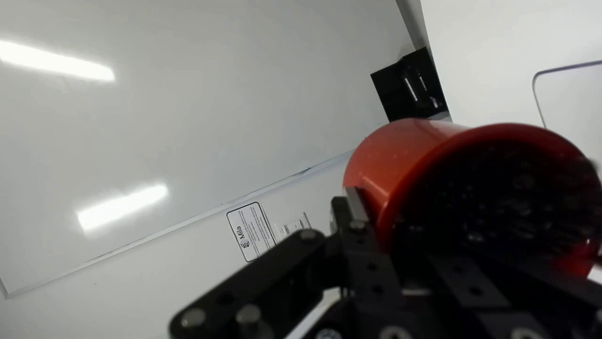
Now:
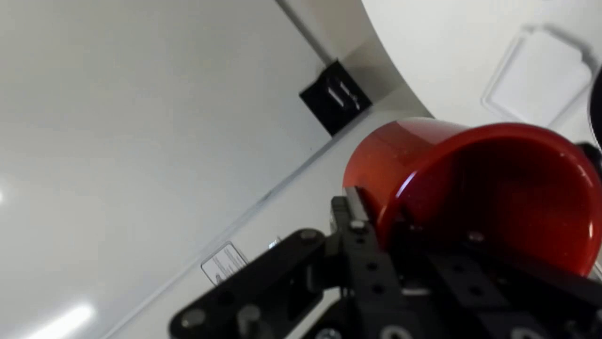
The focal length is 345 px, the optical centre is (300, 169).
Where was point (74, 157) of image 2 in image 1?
[136, 84]
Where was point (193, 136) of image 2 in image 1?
[247, 92]
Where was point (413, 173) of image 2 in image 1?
moved
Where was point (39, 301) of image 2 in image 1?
[92, 198]
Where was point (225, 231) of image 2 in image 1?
[255, 192]
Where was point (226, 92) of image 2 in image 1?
[292, 54]
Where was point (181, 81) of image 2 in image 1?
[248, 32]
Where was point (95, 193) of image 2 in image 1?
[149, 122]
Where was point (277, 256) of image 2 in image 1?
on the gripper
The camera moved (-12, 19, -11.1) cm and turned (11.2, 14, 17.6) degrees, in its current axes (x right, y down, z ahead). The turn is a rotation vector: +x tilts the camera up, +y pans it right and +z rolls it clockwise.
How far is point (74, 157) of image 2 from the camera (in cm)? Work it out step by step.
Same point in image 1: (136, 84)
Lens distortion: small
Corrected for the turn = (136, 84) rotated by (-11.2, -14, -17.6) degrees = (10, 219)
Parallax in x = 10 − 74 = -64 px
Pixels from centre = 10 − 300 = -290 px
Depth = (focal length × move right − pixels from centre × move ahead) ÷ parallax = (345 × (-12) − (-290) × (-11.1)) ÷ (-64) = (-4140 − 3219) ÷ (-64) = -7359 ÷ (-64) = 115.0 cm
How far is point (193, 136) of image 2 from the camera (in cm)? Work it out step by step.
Same point in image 1: (247, 92)
Lens distortion: small
Corrected for the turn = (247, 92) rotated by (-11.2, -14, -17.6) degrees = (146, 191)
Parallax in y = 191 − 136 = 55 px
Pixels from centre = 191 − 169 = 22 px
Depth = (focal length × move down − pixels from centre × move ahead) ÷ parallax = (345 × 19 − 22 × (-11.1)) ÷ 55 = (6555 − (-244.2)) ÷ 55 = 6799.2 ÷ 55 = 123.6 cm
